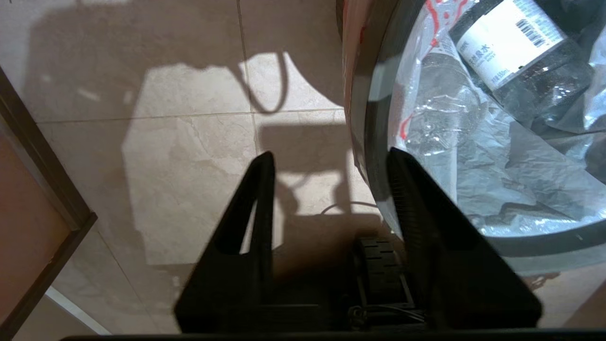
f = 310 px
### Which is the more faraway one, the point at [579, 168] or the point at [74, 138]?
the point at [74, 138]

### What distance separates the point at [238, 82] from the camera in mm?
427 mm

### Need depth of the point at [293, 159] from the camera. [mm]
507 mm

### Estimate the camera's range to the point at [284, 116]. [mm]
461 mm

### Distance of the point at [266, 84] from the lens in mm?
432 mm

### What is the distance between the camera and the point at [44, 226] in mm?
441 mm

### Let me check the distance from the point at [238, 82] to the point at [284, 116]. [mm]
81 mm

